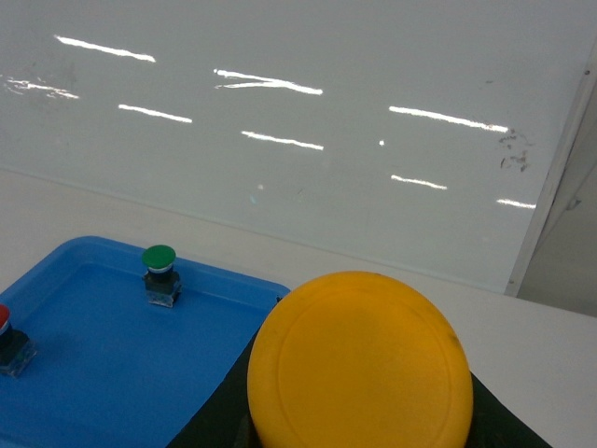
Q1. How far away from the viewer does the big yellow button at (359, 365) sit?
A1. 6.9 cm

Q2. In this photo, does the green button at (159, 259) lie less than 20 cm from the point the shot was taken from? (yes/no)
A2. No

Q3. Guess how far pixel (444, 135) is from the lens.
A3. 55.6 cm

Q4. How far is the big yellow button at (359, 365) located from the green button at (159, 259)?
A4. 40.4 cm

Q5. Checking: how far is pixel (141, 109) from my camera right now?
A5. 61.6 cm

